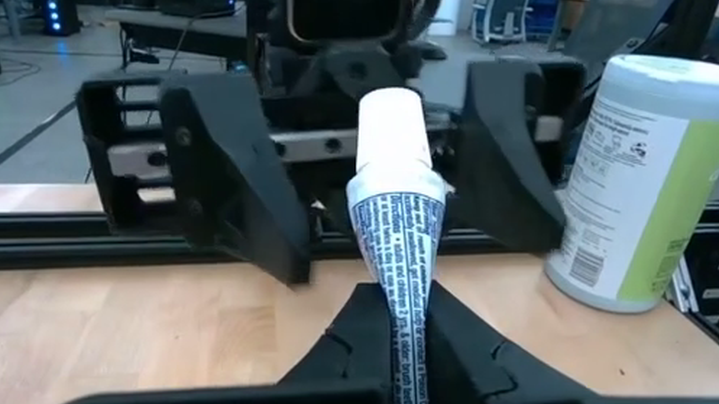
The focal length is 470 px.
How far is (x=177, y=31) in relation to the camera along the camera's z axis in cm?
93.4

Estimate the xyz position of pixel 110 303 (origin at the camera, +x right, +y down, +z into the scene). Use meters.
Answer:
(-0.207, 0.084, 0.387)

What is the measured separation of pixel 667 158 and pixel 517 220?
301 mm

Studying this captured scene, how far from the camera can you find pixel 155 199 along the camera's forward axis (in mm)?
179

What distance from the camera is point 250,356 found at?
0.345 m

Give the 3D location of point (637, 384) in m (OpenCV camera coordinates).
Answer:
(0.211, 0.138, 0.348)

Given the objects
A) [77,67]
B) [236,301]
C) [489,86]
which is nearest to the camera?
[489,86]

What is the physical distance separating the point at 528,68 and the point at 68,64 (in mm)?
5337

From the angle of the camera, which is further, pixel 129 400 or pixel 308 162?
pixel 308 162

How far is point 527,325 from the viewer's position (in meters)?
0.400

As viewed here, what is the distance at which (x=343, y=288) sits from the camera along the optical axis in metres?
0.428

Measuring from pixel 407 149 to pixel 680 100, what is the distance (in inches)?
13.15

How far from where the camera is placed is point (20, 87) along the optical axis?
12.578 feet

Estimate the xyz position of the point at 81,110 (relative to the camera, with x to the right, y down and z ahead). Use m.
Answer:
(-0.089, -0.029, 0.150)

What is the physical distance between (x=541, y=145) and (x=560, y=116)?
0.014 metres

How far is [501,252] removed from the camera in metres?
0.500

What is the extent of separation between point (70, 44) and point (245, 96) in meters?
6.065

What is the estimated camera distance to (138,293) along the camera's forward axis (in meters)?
0.400

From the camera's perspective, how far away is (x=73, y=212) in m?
0.476

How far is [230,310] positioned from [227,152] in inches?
11.42

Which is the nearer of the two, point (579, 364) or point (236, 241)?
point (236, 241)

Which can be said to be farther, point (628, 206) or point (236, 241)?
point (628, 206)

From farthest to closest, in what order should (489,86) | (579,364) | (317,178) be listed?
(579,364), (317,178), (489,86)
